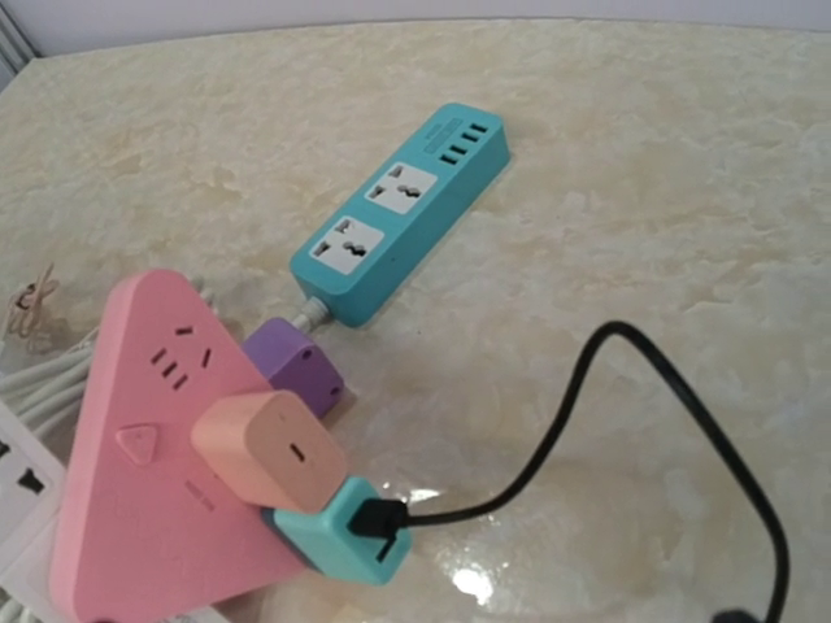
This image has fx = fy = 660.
Prompt: What width must the gripper clear to close on the two-outlet strip at (351, 266)? Use metres. Leave out the unit.
Response: 0.057

